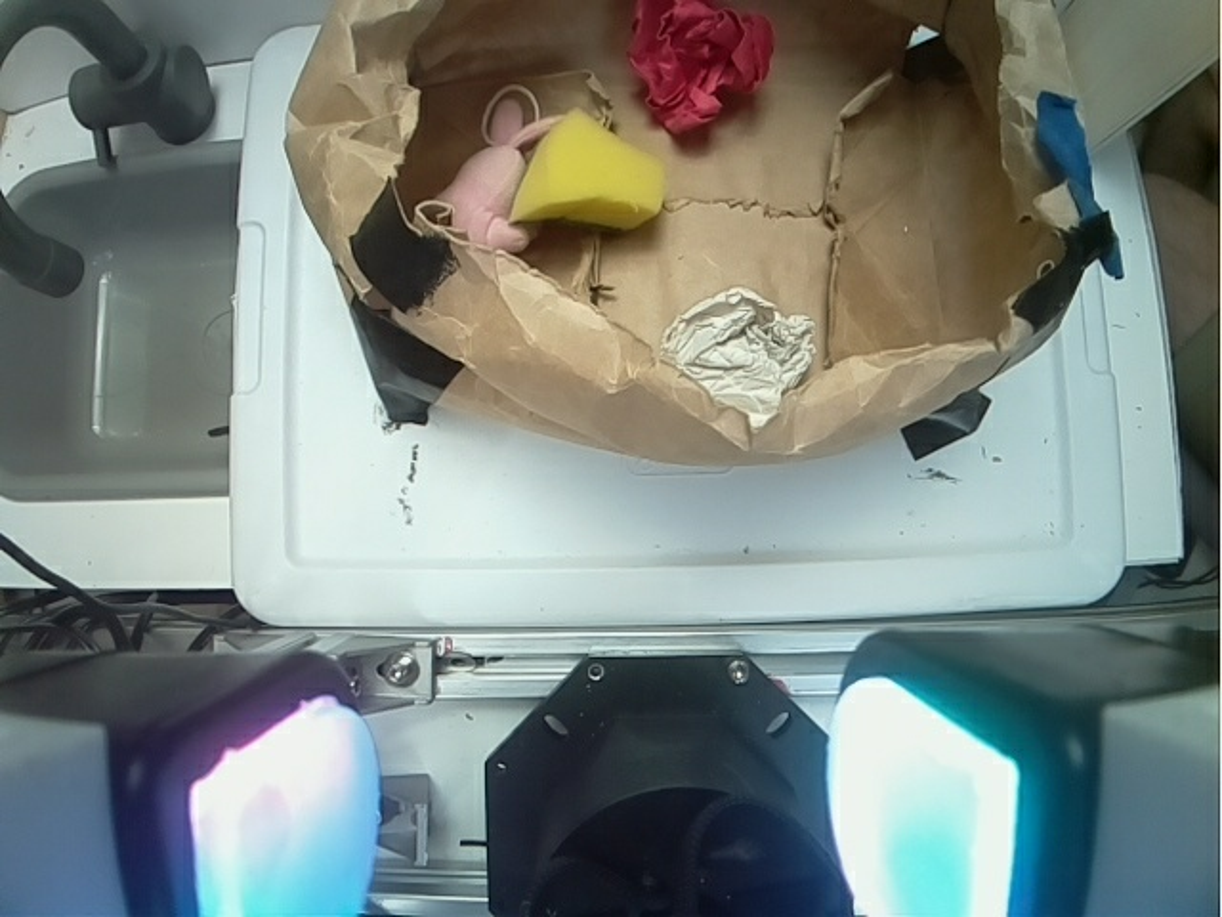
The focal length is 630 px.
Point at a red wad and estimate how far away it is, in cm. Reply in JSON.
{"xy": [701, 54], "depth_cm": 24.7}
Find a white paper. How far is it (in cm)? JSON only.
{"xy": [743, 348], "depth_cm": 23.6}
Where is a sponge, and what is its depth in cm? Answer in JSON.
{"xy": [589, 170], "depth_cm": 23.7}
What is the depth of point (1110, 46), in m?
0.235
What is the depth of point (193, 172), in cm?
31.9
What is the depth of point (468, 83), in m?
0.283
